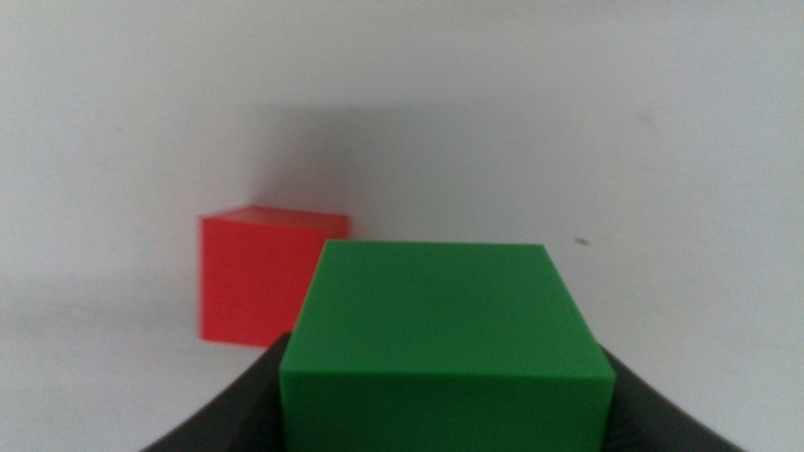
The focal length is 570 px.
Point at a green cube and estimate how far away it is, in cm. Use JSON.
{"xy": [445, 359], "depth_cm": 9.0}
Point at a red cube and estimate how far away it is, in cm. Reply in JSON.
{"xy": [260, 242], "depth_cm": 21.6}
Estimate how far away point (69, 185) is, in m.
0.274
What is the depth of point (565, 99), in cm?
24.6
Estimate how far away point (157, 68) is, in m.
0.263
